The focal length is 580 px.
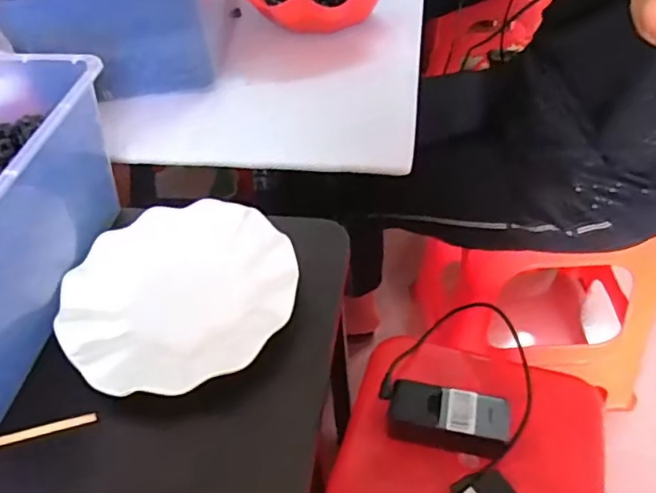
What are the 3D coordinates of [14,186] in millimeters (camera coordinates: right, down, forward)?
(-209, -40, 386)

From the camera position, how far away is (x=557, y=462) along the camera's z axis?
635 millimetres

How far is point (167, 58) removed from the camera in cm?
64.5

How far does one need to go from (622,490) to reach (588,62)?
855mm

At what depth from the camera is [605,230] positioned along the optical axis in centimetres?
76.9

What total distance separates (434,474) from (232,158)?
409 millimetres

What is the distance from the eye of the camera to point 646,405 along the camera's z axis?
1153 mm

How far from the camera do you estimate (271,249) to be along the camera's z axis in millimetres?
492

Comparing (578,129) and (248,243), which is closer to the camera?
(248,243)

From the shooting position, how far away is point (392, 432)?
64.9 cm

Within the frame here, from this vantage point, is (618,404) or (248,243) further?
(618,404)

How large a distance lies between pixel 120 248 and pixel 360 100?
1.000ft

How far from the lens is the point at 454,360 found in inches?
28.84

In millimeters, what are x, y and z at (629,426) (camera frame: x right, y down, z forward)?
(604, 360, 1159)

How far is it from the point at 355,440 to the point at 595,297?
36.14 inches

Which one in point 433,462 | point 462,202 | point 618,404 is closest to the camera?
point 433,462

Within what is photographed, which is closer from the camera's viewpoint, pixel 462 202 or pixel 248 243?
pixel 248 243

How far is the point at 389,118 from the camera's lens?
2.013 ft

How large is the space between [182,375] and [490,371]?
1.426ft

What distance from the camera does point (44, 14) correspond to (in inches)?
23.27

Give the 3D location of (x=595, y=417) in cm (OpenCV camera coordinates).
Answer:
(30.9, 19.8, 66.8)

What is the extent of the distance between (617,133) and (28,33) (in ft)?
2.187

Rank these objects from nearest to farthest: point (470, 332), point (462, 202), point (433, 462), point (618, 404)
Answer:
1. point (433, 462)
2. point (462, 202)
3. point (470, 332)
4. point (618, 404)
